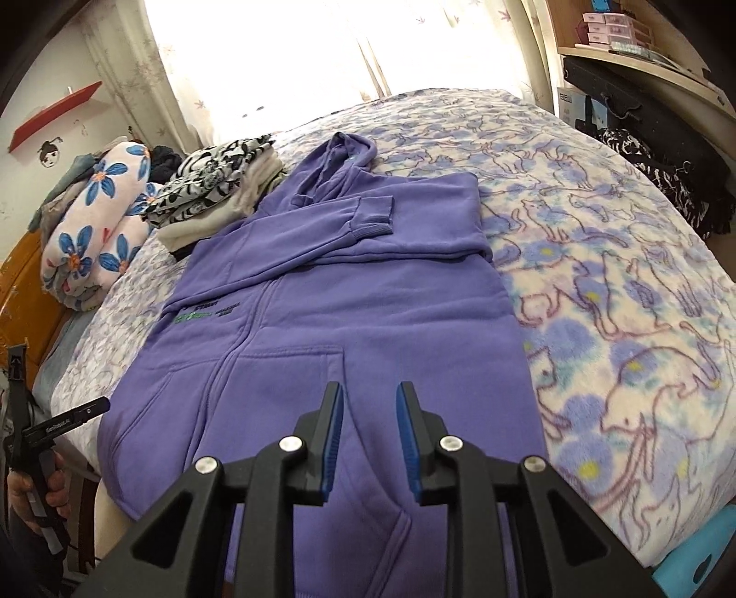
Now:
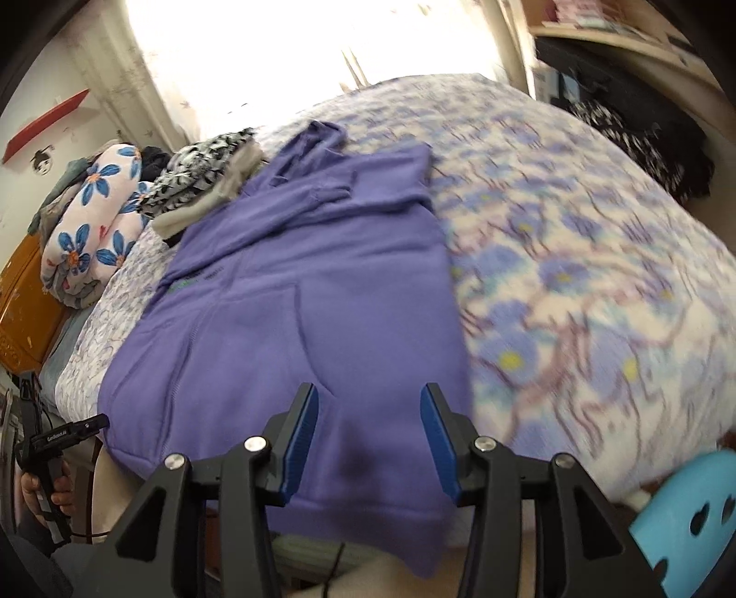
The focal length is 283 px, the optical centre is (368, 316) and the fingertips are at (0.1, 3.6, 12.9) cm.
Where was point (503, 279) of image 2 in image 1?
[577, 365]
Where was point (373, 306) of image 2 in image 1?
[442, 398]
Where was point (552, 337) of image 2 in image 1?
[626, 442]
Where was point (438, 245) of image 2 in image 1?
[507, 315]
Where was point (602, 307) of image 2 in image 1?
[667, 403]
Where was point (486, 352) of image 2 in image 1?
[566, 459]
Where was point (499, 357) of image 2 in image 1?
[579, 467]
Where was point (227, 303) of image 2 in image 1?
[248, 360]
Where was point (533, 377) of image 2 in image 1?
[607, 487]
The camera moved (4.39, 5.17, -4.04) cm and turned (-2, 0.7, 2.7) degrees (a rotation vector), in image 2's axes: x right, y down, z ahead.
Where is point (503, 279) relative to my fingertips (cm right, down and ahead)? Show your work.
Match in image 1: (577, 365)
Lens distortion: too large to triangulate
Depth ≈ 20.5 cm
Right of the camera ≈ 10.7 cm
Down from the camera ≈ -2.9 cm
Offset = (right, down, depth) - fingertips = (10.7, -2.9, 20.5) - (0.1, 3.6, 12.9) = (10.6, -6.5, 7.6) cm
If I closed now, would that point be between the fingertips? no
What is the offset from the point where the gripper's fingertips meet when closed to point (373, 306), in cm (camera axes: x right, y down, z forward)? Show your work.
Match in image 1: (442, 398)
Lens distortion: small
Corrected for the turn = (442, 398) rotated by (2, -0.7, -2.7) degrees = (441, 384)
Parallax in y = 384 - 306 = 78 px
Pixels from centre = 384 - 316 = 68 px
Depth = (focal length * move down - pixels from centre * move ahead) / parallax = (283 * 5.17 - 68 * (-4.04)) / 78 = (1463.11 - (-274.72)) / 78 = 1737.83 / 78 = 22.3 cm
Right of the camera = (x - centre x) * depth / focal length = (373 - 368) * 22.3 / 283 = 0.4 cm
Down from the camera = (y - centre y) * depth / focal length = (306 - 316) * 22.3 / 283 = -0.8 cm
Offset = (right, down, depth) - fingertips = (0.4, -0.8, 22.3) - (0.1, 3.6, 12.9) = (0.3, -4.4, 9.4) cm
If I closed now, would that point be between the fingertips? no
